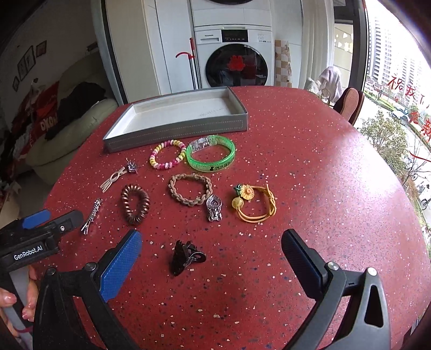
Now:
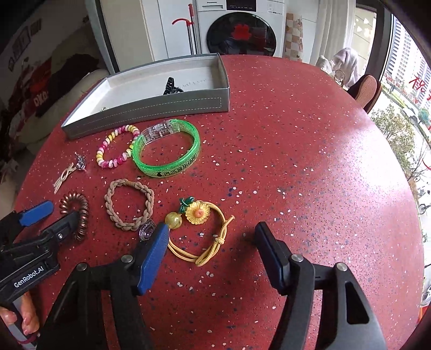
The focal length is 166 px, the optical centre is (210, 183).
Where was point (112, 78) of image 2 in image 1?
[137, 105]
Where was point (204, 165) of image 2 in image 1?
[240, 163]
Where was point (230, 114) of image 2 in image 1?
[248, 132]
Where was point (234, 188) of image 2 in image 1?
[263, 174]
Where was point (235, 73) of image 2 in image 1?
[243, 102]
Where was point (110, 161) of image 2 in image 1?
[166, 164]
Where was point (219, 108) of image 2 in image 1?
[241, 128]
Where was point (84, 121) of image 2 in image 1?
[130, 134]
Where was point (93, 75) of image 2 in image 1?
[103, 104]
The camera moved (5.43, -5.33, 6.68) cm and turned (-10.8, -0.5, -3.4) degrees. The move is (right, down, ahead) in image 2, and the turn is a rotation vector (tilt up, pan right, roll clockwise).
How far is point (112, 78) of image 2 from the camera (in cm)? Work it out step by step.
In image 1: (137, 105)
Lens distortion: too large to triangulate
Depth by eye ~ 30.5 cm
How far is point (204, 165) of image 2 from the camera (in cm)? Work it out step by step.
In image 1: (240, 163)
Lens distortion: small
Corrected for the turn = (240, 163) rotated by (10.8, 0.5, 3.4) degrees = (245, 132)
Disparity in x = 245 - 204 = 41 px
Pixels from centre = 245 - 210 = 35 px
Depth = (focal length * move right - pixels from centre * move ahead) / disparity = (166 * 5.43 - 35 * 6.68) / 41 = (901.38 - 233.8) / 41 = 667.58 / 41 = 16.3 cm
